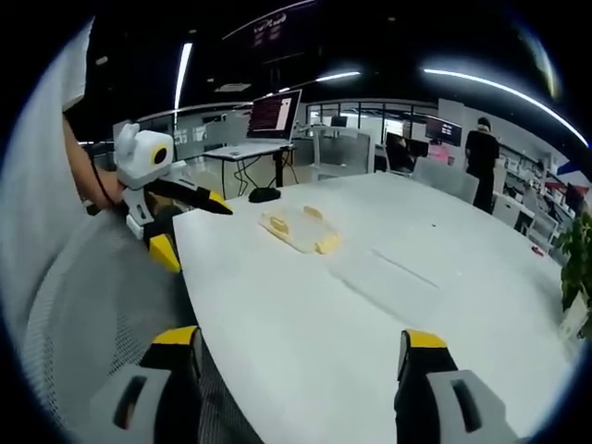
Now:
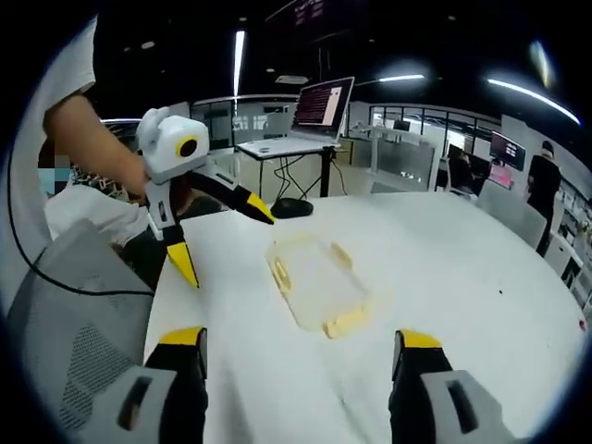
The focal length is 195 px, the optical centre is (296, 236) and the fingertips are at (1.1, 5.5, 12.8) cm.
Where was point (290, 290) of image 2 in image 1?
[288, 234]
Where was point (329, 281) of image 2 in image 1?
[310, 227]
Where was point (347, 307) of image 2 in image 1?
[326, 238]
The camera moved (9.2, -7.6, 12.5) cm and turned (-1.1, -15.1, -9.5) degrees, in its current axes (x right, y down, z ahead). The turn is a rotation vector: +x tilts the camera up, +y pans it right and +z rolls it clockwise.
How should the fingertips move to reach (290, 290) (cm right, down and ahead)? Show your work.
Same point in image 1: (288, 234)
Lens distortion: small
Corrected for the turn = (288, 234) rotated by (1.1, 15.1, 9.5) degrees = (341, 233)
Disparity in y = 233 − 290 = -57 px
Pixels from centre = 233 − 236 = -3 px
Depth = (focal length × move down − pixels from centre × move ahead) / disparity = (195 × (-7.6) − (-3) × 12.5) / (-57) = (-1482 − (-37.5)) / (-57) = -1444.5 / (-57) = 25.3 cm
Right of the camera ≈ -0.8 cm
Down from the camera ≈ 7.3 cm
From the fingertips = (right, down, depth) − fingertips = (-0.8, 7.3, 25.3) − (1.1, 5.5, 12.8) = (-1.9, 1.8, 12.5) cm
Between the fingers? no
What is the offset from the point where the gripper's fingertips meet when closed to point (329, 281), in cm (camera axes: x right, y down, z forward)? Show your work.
Same point in image 1: (310, 227)
Lens distortion: small
Corrected for the turn = (310, 227) rotated by (1.1, 15.1, 9.5) degrees = (365, 230)
Disparity in y = 230 − 281 = -51 px
Pixels from centre = 230 − 236 = -6 px
Depth = (focal length × move down − pixels from centre × move ahead) / disparity = (195 × (-7.6) − (-6) × 12.5) / (-51) = (-1482 − (-75)) / (-51) = -1407 / (-51) = 27.6 cm
Right of the camera ≈ 4.8 cm
Down from the camera ≈ 6.6 cm
From the fingertips = (right, down, depth) − fingertips = (4.8, 6.6, 27.6) − (1.1, 5.5, 12.8) = (3.7, 1.1, 14.8) cm
Between the fingers? no
